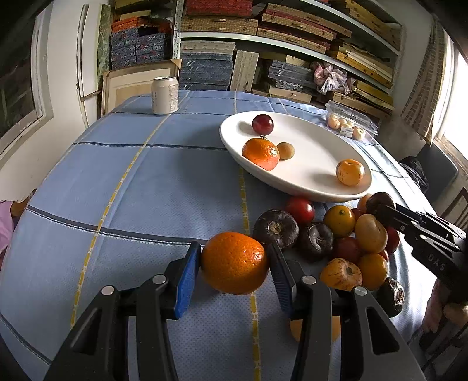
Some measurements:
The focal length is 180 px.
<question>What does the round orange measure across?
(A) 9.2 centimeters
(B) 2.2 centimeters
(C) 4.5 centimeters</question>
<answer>(C) 4.5 centimeters</answer>
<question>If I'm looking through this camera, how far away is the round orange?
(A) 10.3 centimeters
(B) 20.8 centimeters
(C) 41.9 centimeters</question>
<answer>(A) 10.3 centimeters</answer>
